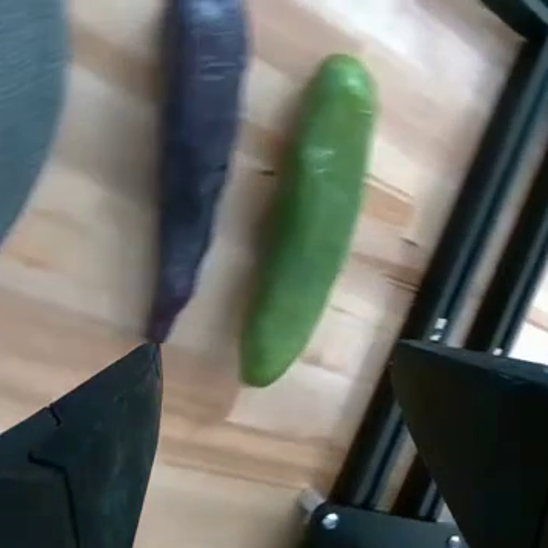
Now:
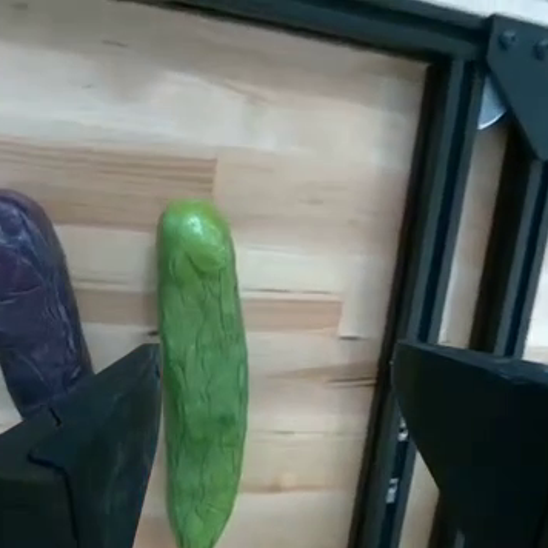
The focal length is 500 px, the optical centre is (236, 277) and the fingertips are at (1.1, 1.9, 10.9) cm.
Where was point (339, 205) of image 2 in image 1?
[432, 122]
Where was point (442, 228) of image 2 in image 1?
[506, 173]
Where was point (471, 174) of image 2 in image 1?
[534, 135]
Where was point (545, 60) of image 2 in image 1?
out of view
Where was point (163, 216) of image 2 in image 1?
[326, 62]
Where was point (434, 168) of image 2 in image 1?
[516, 118]
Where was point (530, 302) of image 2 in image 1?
[544, 270]
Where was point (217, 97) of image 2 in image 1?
out of view
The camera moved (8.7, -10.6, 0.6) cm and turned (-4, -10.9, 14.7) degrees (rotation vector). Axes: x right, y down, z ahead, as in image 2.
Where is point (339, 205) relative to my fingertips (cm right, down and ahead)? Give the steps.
Same point in image 1: (432, 122)
Lens distortion: small
With the camera's turn undone = (432, 122) rotated by (4, 10.9, -14.7) degrees = (500, 3)
Shift in y = 3 - 205 = -202 px
Pixels from centre = 3 - 277 = -274 px
Depth = (focal length * move down - pixels from centre * move ahead) / shift = (500 * (-10.6) - (-274) * 0.6) / (-202) = (-5300 - (-164.4)) / (-202) = -5135.6 / (-202) = 25.4 cm
Right of the camera = (x - centre x) * depth / focal length = (339 - 236) * 25.4 / 500 = 5.2 cm
Down from the camera = (y - centre y) * depth / focal length = (205 - 277) * 25.4 / 500 = -3.7 cm
Offset = (right, down, depth) - fingertips = (5.2, -3.7, 25.4) - (1.1, 1.9, 10.9) = (4.1, -5.6, 14.5) cm
Between the fingers? no
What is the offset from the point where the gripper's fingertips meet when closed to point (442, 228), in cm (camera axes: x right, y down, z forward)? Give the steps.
Same point in image 1: (506, 173)
Lens distortion: small
With the camera's turn undone = (506, 173) rotated by (4, 10.9, -14.7) degrees = (604, 31)
Shift in y = 31 - 228 = -197 px
Pixels from centre = 31 - 277 = -246 px
Depth = (focal length * move down - pixels from centre * move ahead) / shift = (500 * (-10.6) - (-246) * 0.6) / (-197) = (-5300 - (-147.6)) / (-197) = -5152.4 / (-197) = 26.2 cm
Right of the camera = (x - centre x) * depth / focal length = (442 - 236) * 26.2 / 500 = 10.8 cm
Down from the camera = (y - centre y) * depth / focal length = (228 - 277) * 26.2 / 500 = -2.6 cm
Offset = (right, down, depth) - fingertips = (10.8, -2.6, 26.2) - (1.1, 1.9, 10.9) = (9.7, -4.5, 15.3) cm
Between the fingers? no
